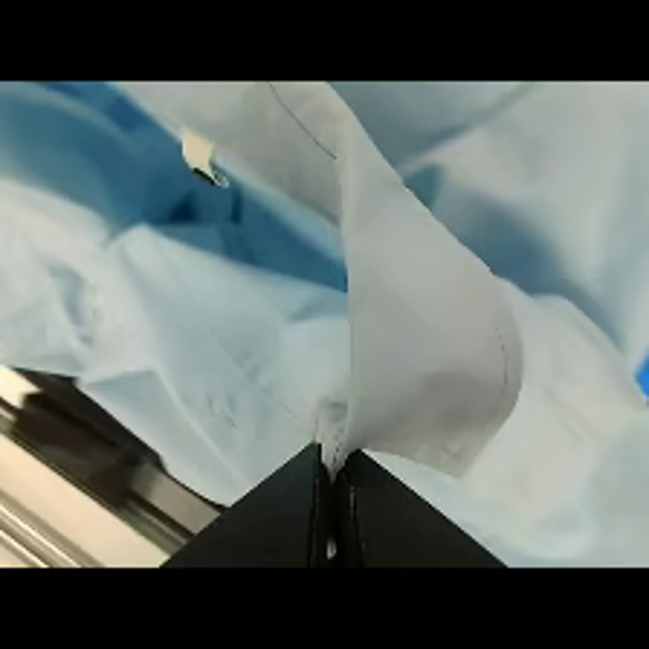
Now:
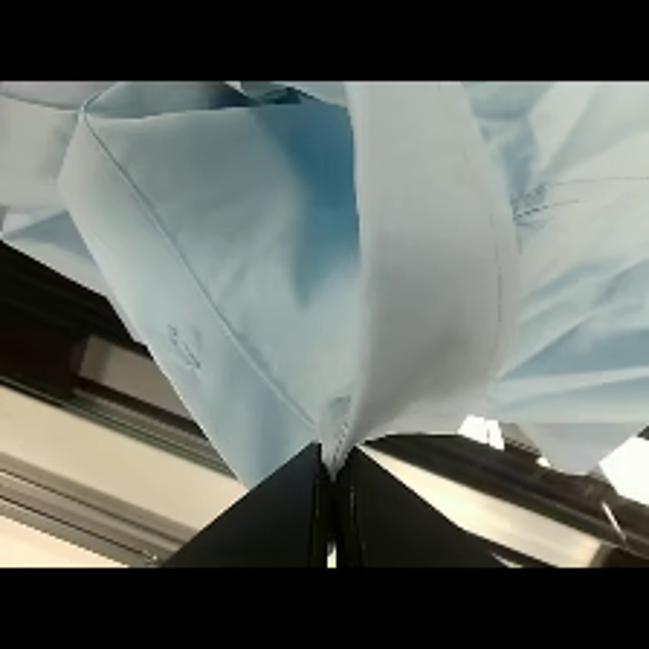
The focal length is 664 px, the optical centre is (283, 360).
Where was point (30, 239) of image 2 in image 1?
[110, 393]
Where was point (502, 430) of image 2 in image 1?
hidden
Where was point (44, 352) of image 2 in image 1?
[111, 468]
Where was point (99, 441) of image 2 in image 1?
[136, 545]
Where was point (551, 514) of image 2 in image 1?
out of view
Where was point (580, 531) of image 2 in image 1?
out of view
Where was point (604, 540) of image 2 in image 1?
out of view
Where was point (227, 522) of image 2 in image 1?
on the gripper
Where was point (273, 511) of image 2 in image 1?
on the gripper
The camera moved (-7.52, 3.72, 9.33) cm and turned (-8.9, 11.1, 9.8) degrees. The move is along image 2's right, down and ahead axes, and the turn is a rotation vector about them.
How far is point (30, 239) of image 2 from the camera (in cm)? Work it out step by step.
In image 1: (110, 393)
Lens distortion: small
Without the rotation = (110, 393) rotated by (8.9, -11.1, -9.8) degrees = (-37, 331)
Disparity in y = 331 - 239 = 92 px
Pixels from centre = 331 - 360 = -29 px
Depth = (focal length × move down - pixels from centre × move ahead) / disparity = (664 × 3.72 - (-29) × 9.33) / 92 = (2470.08 - (-270.57)) / 92 = 2740.65 / 92 = 29.8 cm
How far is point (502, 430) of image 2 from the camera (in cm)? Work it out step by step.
In image 1: hidden, so can't triangulate
Depth by eye ≈ 34.9 cm
